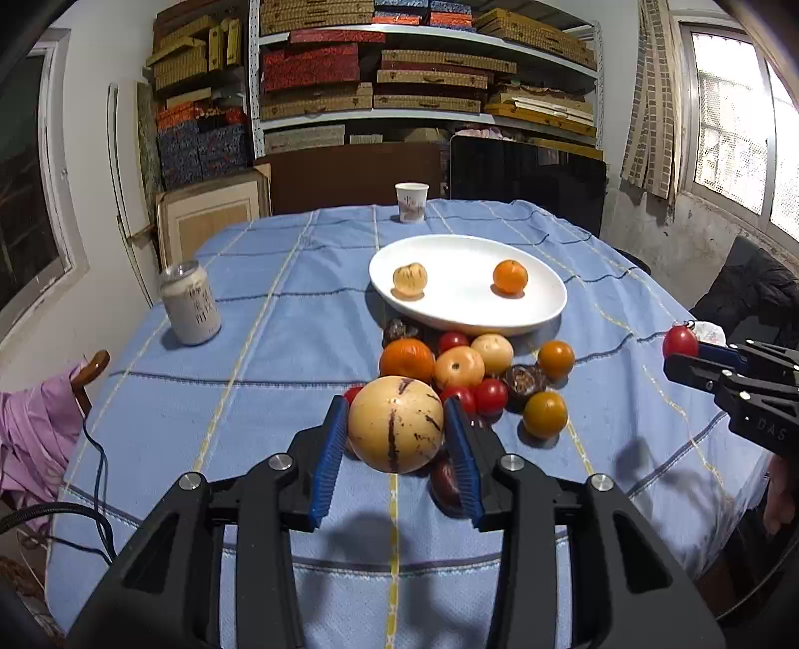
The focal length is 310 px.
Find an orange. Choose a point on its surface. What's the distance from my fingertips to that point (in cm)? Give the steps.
Where the fingertips would meet: at (394, 409), depth ≈ 13.1 cm
Orange: at (406, 357), depth ≈ 24.8 cm
Ahead = object depth - fingertip depth = 24.8 - 13.1 = 11.7 cm
Right of the fingertips ≈ 1.0 cm
Down from the fingertips ≈ -1.2 cm
Distance = √(ahead² + right² + down²) = √(11.7² + 1.0² + (-1.2)²) = 11.8 cm
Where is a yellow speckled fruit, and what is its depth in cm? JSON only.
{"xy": [395, 424], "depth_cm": 10.4}
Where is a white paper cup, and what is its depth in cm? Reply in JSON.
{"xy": [412, 194], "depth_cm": 60.3}
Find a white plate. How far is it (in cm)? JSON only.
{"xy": [459, 300], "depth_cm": 37.4}
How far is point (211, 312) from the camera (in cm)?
31.9
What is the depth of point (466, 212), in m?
0.720
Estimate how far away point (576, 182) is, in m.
1.361
